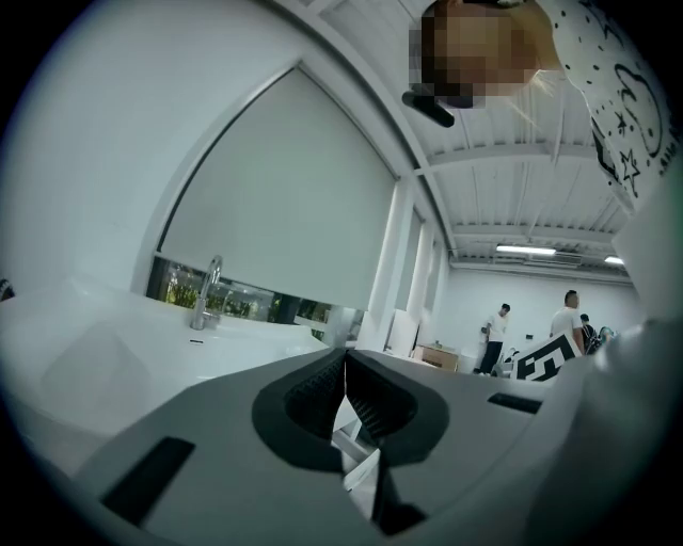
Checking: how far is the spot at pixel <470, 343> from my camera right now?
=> 300 cm
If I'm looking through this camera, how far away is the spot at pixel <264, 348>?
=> 53 cm
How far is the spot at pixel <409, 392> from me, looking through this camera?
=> 6 cm
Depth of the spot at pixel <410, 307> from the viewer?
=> 223 cm
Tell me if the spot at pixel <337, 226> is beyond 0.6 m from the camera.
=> yes
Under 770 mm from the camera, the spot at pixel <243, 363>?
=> yes
